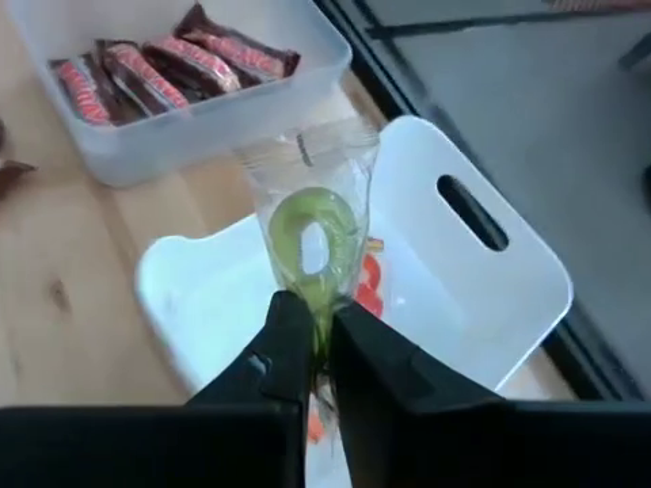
Point column 566, row 362 has a depth from the camera of 32.2 centimetres.
From the viewpoint of this photo, point column 27, row 363 is 20.9 centimetres away.
Seen from the camera, point column 255, row 57 lies at a depth of 32.2 centimetres.
Point column 490, row 172 is at a depth of 175.6 centimetres.
The z-distance from the camera to point column 349, row 228 is 11.0 centimetres.
Taking point column 392, row 369 as the reference, point column 170, row 38 is farther away by 23.4 centimetres.
Measured point to point, point column 490, row 172 and point column 170, row 38 are 163.4 centimetres apart.
Taking depth into account, point column 255, row 57 and point column 27, row 363 are 24.8 centimetres apart.
